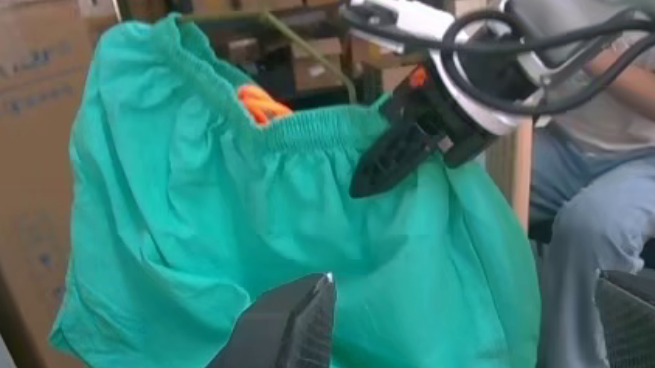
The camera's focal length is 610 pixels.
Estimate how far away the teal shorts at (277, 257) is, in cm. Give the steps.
Physical size ≈ 34.0 cm
Opposite edges: (72, 202), (538, 329)
Apparent size = √((538 − 72)² + (329 − 202)²) = 483 px
Distance from the camera = focal length × physical size / apparent size = 610 × 34.0 / 483 = 42.9 cm
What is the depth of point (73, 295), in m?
0.456
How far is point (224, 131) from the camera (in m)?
0.415
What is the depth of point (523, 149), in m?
0.512
